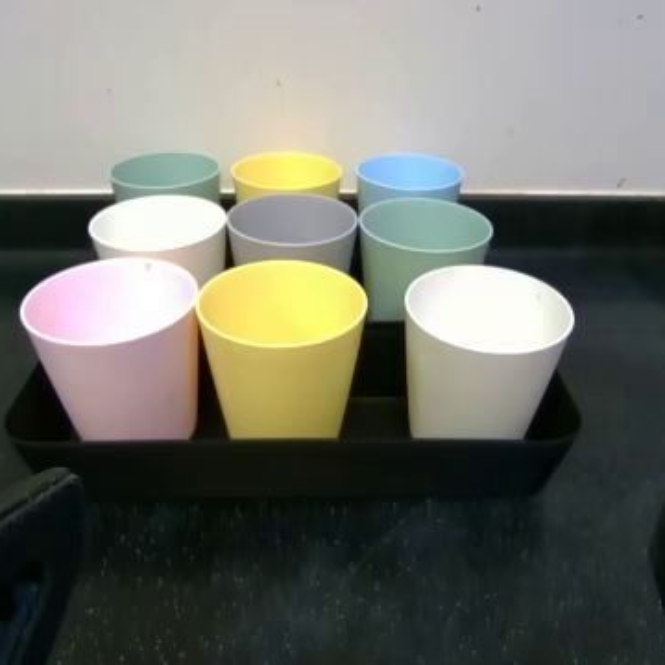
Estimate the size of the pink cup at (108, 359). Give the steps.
Physical size ≈ 8.6 cm
Endpoints: (108, 261), (108, 438)
Size in pixels = 438 − 261 = 177 px
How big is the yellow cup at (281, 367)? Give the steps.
Physical size ≈ 8.5 cm
Endpoints: (281, 261), (281, 436)
Size in pixels = 436 − 261 = 175 px
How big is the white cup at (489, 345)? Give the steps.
Physical size ≈ 8.6 cm
Endpoints: (489, 266), (489, 438)
Size in pixels = 438 − 266 = 172 px
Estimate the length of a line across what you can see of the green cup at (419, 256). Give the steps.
Physical size ≈ 6.9 cm
Endpoints: (362, 263), (487, 249)
Size in pixels = √((487 − 362)² + (263 − 249)²) = 126 px
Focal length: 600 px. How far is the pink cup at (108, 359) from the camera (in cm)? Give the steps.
Depth = focal length × physical size ÷ size in pixels = 600 × 8.6 ÷ 177 = 29.2 cm
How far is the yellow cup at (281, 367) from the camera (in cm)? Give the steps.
Depth = focal length × physical size ÷ size in pixels = 600 × 8.5 ÷ 175 = 29.1 cm
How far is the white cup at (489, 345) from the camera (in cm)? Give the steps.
Depth = focal length × physical size ÷ size in pixels = 600 × 8.6 ÷ 172 = 30.0 cm
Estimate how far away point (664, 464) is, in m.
0.314
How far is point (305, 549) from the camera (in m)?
0.264
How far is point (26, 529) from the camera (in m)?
0.089
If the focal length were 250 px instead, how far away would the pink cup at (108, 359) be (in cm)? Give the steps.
Depth = focal length × physical size ÷ size in pixels = 250 × 8.6 ÷ 177 = 12.1 cm
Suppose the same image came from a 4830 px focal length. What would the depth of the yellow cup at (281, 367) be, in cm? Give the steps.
Depth = focal length × physical size ÷ size in pixels = 4830 × 8.5 ÷ 175 = 234.6 cm
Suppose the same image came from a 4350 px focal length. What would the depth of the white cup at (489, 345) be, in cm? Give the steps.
Depth = focal length × physical size ÷ size in pixels = 4350 × 8.6 ÷ 172 = 217.5 cm
